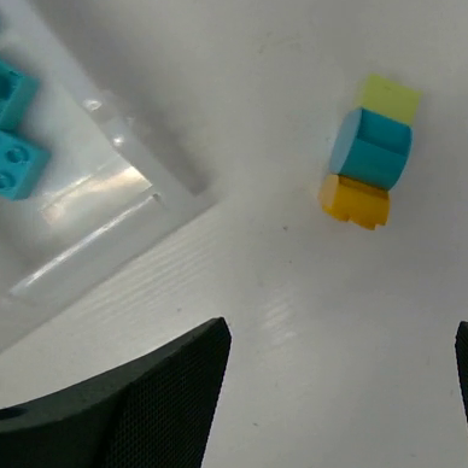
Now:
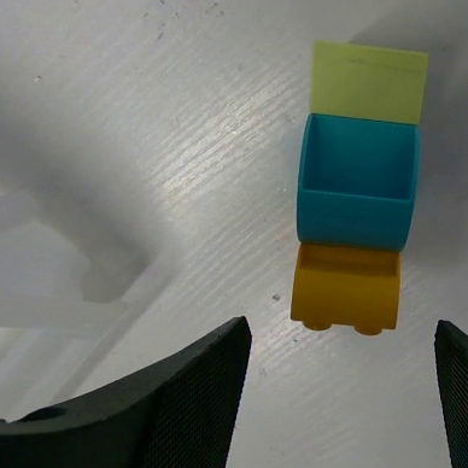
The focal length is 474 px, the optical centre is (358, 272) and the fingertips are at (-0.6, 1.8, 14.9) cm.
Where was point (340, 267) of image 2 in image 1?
[359, 189]
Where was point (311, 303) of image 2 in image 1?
[342, 204]
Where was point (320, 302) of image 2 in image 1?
[346, 204]
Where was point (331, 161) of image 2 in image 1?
[368, 132]
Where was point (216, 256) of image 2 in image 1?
[254, 192]
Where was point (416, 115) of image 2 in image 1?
[411, 121]
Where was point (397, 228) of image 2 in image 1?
[393, 174]
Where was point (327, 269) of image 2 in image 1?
[353, 188]
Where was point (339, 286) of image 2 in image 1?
[358, 198]
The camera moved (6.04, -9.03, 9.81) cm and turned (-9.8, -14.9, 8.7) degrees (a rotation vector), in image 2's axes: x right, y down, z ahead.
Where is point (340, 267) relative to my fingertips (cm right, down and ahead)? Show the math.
In image 1: (359, 189)
Lens distortion: small
Without the rotation = (359, 189) rotated by (9.8, 14.9, -8.7) degrees = (468, 89)
Parallax in y = 89 - 267 = -178 px
Pixels from centre = 89 - 272 = -183 px
Depth = (focal length * move down - pixels from centre * move ahead) / parallax = (474 * (-9.03) - (-183) * 9.81) / (-178) = (-4280.22 - (-1795.23)) / (-178) = -2484.99 / (-178) = 14.0 cm
Right of the camera = (x - centre x) * depth / focal length = (340 - 358) * 14.0 / 474 = -0.5 cm
Down from the camera = (y - centre y) * depth / focal length = (267 - 272) * 14.0 / 474 = -0.1 cm
From the fingertips = (right, down, depth) - fingertips = (-0.5, -0.1, 14.0) - (-0.6, 1.8, 14.9) = (0.1, -1.9, -0.9) cm
Between the fingers? no
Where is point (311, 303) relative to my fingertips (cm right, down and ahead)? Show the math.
In image 1: (342, 204)
Lens distortion: small
Without the rotation = (342, 204) rotated by (9.8, 14.9, -8.7) degrees = (451, 109)
Parallax in y = 109 - 303 = -194 px
Pixels from centre = 109 - 272 = -163 px
Depth = (focal length * move down - pixels from centre * move ahead) / parallax = (474 * (-9.03) - (-163) * 9.81) / (-194) = (-4280.22 - (-1599.03)) / (-194) = -2681.19 / (-194) = 13.8 cm
Right of the camera = (x - centre x) * depth / focal length = (311 - 358) * 13.8 / 474 = -1.4 cm
Down from the camera = (y - centre y) * depth / focal length = (303 - 272) * 13.8 / 474 = 0.9 cm
From the fingertips = (right, down, depth) - fingertips = (-1.4, 0.9, 13.8) - (-0.6, 1.8, 14.9) = (-0.8, -0.9, -1.1) cm
Between the fingers? maybe
